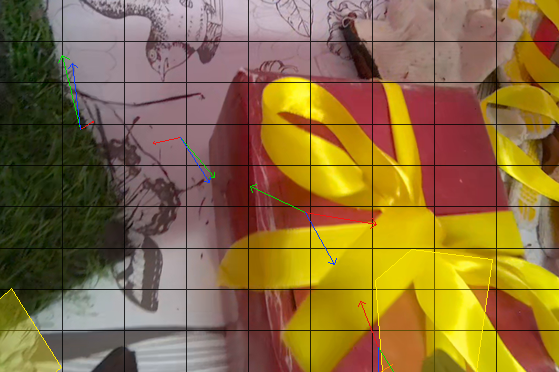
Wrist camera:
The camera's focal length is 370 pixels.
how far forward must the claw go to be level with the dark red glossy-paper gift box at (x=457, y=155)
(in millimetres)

Roughly 99 mm

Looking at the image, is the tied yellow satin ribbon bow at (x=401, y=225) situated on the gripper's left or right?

Right

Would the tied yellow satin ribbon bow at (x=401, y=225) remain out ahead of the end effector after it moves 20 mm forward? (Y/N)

Y

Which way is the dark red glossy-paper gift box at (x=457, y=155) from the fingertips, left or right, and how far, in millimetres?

85 mm right

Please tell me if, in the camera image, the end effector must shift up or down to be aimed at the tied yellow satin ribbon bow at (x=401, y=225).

Up

